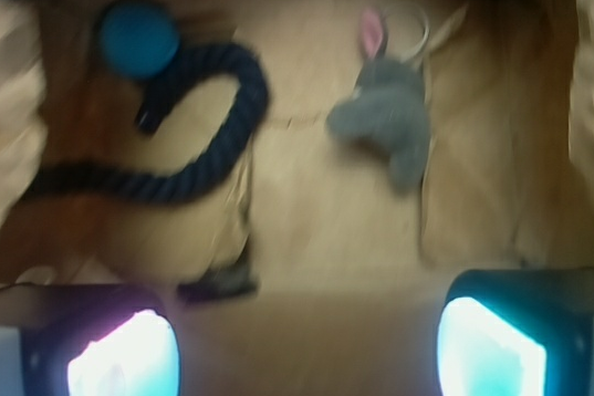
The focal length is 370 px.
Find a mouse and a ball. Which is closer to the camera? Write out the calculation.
Mouse: at (392, 113), depth ≈ 17.2 cm
Ball: at (136, 34), depth ≈ 19.3 cm
Comparison: 17.2 < 19.3
Closer: mouse
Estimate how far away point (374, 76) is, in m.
0.189
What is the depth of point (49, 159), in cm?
19.1
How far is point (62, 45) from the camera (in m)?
0.188
